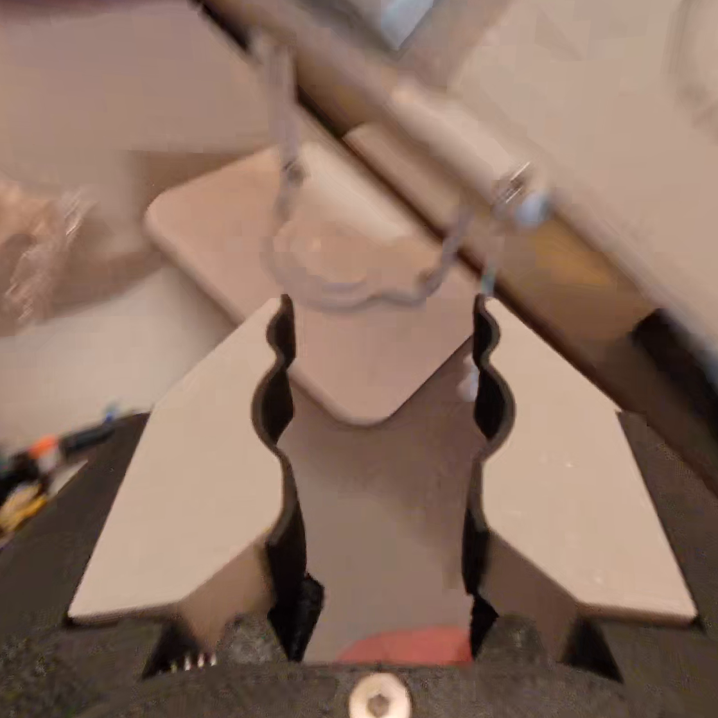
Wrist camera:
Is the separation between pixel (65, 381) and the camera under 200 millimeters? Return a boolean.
False

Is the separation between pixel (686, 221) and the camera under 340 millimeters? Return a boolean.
True

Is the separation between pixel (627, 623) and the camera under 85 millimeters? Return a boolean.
True

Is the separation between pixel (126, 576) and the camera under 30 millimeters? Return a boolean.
False

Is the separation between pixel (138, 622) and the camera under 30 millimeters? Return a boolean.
False

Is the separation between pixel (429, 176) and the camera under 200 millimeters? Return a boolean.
False

